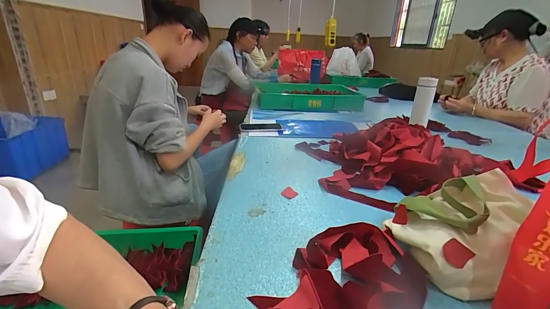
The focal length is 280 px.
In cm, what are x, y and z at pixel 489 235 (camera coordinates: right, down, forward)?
(30.4, 11.6, 39.7)

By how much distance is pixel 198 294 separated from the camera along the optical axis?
0.365 metres

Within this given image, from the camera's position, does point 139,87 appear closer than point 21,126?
Yes

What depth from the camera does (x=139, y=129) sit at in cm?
78.1

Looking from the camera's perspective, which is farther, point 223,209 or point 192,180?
point 192,180

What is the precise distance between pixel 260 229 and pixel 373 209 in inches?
9.66

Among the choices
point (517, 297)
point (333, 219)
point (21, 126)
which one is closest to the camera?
point (517, 297)

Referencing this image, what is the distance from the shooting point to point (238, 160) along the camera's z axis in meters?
0.791

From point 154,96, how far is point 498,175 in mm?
798

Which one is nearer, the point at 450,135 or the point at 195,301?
the point at 195,301

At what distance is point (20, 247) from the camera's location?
0.232 meters

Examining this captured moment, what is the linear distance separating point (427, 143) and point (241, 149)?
0.522 metres

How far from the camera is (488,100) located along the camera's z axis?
1.412 m

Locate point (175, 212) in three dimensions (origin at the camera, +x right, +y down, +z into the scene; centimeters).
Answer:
(-32.8, 19.1, 92.9)

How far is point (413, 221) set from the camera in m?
0.478

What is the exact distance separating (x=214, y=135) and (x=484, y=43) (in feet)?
6.463

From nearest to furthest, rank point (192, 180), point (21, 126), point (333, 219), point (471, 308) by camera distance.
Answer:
point (471, 308), point (333, 219), point (192, 180), point (21, 126)

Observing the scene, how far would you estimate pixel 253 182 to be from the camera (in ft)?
2.225

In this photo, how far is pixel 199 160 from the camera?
105.8 centimetres

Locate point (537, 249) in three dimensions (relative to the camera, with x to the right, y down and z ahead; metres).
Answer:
(0.290, 0.105, 0.309)

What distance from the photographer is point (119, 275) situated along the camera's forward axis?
264 mm

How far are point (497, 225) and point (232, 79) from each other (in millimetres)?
1873

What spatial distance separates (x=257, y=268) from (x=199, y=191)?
0.659 metres
